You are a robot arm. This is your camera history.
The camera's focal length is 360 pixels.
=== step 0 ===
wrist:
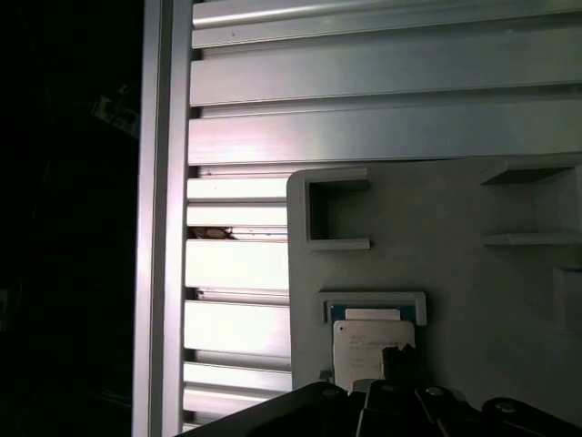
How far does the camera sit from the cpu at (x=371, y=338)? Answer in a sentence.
The estimated depth of the cpu at (x=371, y=338) from the camera is 181 millimeters.

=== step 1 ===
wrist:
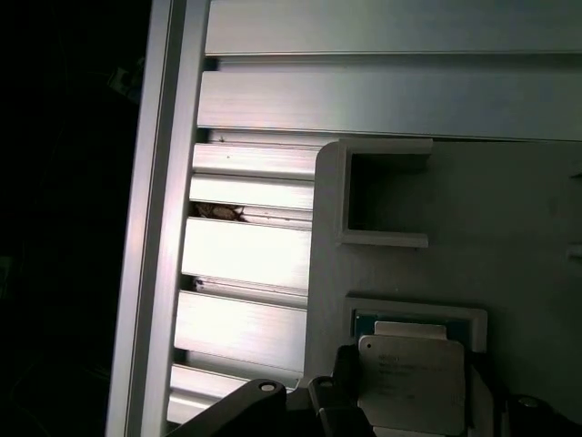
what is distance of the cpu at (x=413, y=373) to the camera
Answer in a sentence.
The cpu at (x=413, y=373) has a depth from the camera of 113 millimeters.

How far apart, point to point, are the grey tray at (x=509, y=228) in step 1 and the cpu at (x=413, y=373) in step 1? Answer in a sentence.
In the real scene, the grey tray at (x=509, y=228) in step 1 and the cpu at (x=413, y=373) in step 1 are separated by 62 millimeters, point to point.

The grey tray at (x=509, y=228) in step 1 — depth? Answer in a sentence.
Along the camera's viewing axis, the grey tray at (x=509, y=228) in step 1 is 128 millimeters out.

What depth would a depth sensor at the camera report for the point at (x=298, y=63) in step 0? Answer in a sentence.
The depth of the point at (x=298, y=63) in step 0 is 222 millimeters.

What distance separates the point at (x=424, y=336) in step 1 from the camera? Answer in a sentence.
The camera sees the point at (x=424, y=336) in step 1 at a depth of 115 millimeters.

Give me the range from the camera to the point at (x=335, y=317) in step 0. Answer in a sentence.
The estimated depth of the point at (x=335, y=317) in step 0 from the camera is 191 millimeters.

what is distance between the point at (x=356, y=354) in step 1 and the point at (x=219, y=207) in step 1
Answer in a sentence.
The distance separating the point at (x=356, y=354) in step 1 and the point at (x=219, y=207) in step 1 is roughly 99 millimeters.

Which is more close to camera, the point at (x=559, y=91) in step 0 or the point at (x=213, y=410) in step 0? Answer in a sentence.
Looking at the point at (x=559, y=91) in step 0 and the point at (x=213, y=410) in step 0, what sits nearer the lens is the point at (x=559, y=91) in step 0.

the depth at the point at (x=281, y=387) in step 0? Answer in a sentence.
Measured from the camera, the point at (x=281, y=387) in step 0 is 209 millimeters away.

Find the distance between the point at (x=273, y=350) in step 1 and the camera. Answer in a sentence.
Seen from the camera, the point at (x=273, y=350) in step 1 lies at a depth of 165 millimeters.

